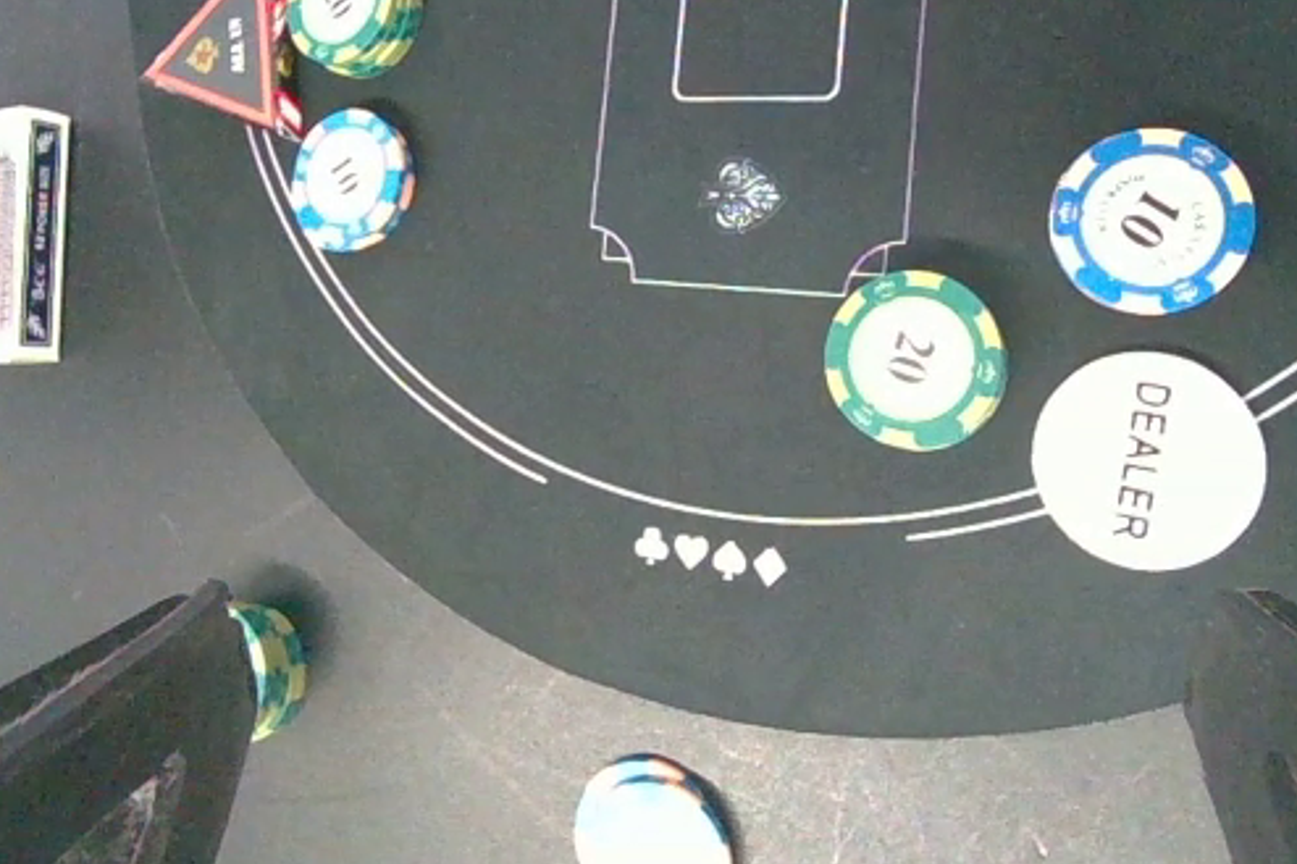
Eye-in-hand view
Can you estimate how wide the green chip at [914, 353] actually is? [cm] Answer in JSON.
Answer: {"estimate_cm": 4.0}
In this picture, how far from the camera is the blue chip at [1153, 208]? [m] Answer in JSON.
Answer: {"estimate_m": 0.218}
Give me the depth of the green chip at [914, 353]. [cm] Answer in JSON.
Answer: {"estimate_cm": 23.0}
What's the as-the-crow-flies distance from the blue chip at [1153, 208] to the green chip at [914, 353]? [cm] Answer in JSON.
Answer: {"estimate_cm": 5.9}
